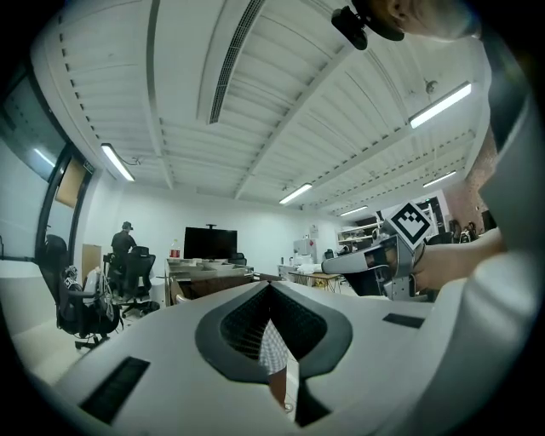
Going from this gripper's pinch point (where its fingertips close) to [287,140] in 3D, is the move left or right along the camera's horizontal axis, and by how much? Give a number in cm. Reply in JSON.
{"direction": "right", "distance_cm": 28.9}

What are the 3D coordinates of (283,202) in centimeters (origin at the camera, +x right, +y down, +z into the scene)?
(39.6, -38.0, 363.9)

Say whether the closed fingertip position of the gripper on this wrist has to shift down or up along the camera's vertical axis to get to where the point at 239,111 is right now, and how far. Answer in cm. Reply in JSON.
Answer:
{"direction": "up", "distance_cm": 148.4}

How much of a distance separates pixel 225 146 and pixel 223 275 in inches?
88.00

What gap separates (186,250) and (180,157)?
6.457 ft

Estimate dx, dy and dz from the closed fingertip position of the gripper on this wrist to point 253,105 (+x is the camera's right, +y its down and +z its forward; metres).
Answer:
(-0.229, -1.514, 1.268)

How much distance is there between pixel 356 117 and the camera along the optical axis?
1.45 metres

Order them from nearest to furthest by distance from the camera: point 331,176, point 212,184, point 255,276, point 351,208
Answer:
point 255,276, point 331,176, point 212,184, point 351,208

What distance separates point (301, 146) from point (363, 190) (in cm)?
278.5

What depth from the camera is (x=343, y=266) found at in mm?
177

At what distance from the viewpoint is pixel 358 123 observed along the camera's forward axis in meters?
1.54

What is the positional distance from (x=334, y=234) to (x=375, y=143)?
4.29 m

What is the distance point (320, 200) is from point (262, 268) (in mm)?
3244

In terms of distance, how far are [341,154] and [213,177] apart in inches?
118.42

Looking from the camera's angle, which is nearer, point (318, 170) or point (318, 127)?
point (318, 127)

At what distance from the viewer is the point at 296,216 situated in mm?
4698

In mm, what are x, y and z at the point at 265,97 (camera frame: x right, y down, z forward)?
(-61, -1490, 1277)

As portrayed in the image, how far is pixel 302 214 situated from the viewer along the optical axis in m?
4.86

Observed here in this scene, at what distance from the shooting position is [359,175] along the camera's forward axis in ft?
9.89

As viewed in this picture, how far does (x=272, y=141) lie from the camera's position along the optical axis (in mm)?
1885

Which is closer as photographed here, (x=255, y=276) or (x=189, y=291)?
(x=189, y=291)

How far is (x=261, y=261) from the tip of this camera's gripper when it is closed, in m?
3.80

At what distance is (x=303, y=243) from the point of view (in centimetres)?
402.6

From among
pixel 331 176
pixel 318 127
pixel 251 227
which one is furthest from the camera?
pixel 251 227

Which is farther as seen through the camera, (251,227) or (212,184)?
(251,227)

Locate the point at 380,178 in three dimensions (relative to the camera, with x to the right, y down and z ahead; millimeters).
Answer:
(3235, -1091, 3010)

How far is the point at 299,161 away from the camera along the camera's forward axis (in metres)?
2.57
